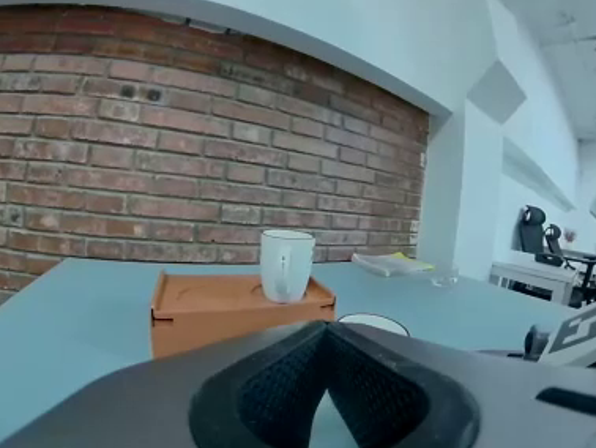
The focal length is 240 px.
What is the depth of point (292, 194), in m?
0.729
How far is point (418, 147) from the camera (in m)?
0.992
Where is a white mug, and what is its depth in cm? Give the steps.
Position in the image: (286, 267)
Endpoints: (260, 265), (311, 265)
Span in pixels = 311 - 260 = 51 px
Real span ≈ 6.7 cm
Depth = focal length × real span / span in pixels = 240 × 6.7 / 51 = 31.5 cm
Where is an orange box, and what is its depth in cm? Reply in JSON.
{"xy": [224, 317], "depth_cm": 25.6}
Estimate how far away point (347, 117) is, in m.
0.803
